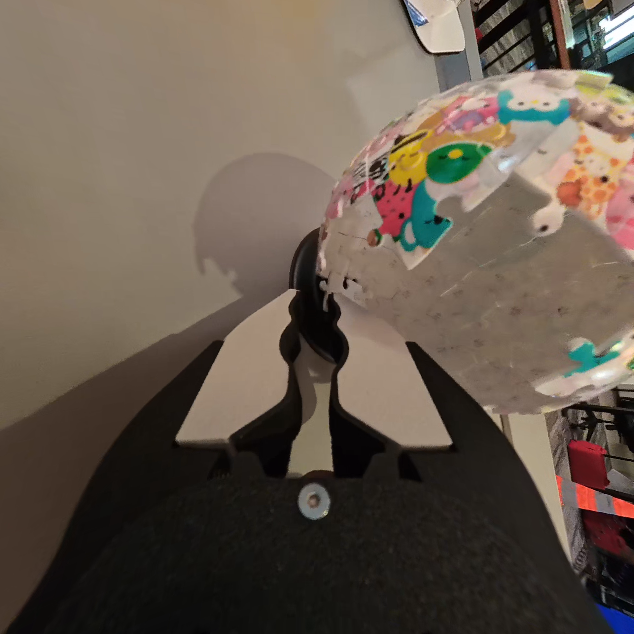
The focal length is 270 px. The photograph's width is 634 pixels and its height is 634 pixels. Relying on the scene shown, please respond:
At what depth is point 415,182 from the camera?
7.0cm

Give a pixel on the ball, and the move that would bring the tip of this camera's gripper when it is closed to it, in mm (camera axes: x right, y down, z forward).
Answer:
(480, 240), offset (39, -8, -80)

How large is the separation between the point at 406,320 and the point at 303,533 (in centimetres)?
6.1

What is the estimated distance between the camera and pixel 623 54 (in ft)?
12.113

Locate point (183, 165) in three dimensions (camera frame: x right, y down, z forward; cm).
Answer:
(-5.9, -6.7, 11.8)

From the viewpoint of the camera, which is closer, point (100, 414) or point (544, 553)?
point (544, 553)

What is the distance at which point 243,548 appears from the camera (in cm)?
4.3

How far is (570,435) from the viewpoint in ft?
10.880

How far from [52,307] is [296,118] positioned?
0.159m

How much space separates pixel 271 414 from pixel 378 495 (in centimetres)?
3.1

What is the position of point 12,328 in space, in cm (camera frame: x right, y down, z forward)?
(-9.2, 0.3, 8.1)

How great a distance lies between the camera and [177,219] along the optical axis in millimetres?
114

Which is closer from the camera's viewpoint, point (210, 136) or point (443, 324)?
point (443, 324)

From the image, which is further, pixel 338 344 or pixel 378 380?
pixel 338 344

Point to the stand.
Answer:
(308, 308)

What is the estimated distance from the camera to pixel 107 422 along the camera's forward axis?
0.302ft

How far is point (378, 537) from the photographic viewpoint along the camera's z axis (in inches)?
1.76

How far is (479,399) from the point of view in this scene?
0.090 m

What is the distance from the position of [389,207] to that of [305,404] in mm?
108
